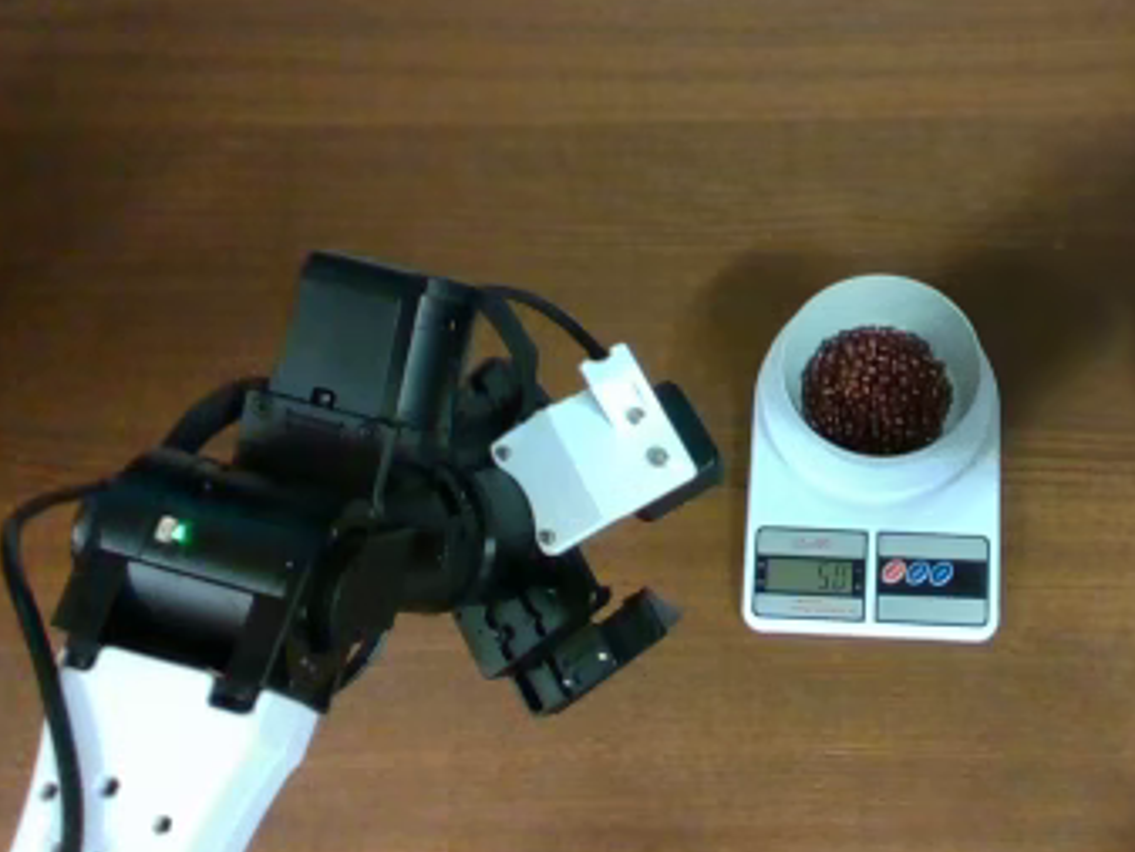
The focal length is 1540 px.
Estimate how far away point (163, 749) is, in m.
0.427
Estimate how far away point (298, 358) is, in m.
0.502
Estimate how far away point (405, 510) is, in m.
0.537
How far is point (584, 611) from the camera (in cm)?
59.3
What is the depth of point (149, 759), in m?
0.426
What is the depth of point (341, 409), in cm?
50.0
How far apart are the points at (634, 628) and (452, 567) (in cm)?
8.6
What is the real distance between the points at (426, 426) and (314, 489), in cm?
7.1
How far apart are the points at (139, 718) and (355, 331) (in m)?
0.138
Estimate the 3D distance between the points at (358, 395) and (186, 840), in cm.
14.7
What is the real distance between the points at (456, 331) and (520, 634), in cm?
13.7
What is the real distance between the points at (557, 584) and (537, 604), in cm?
1.3
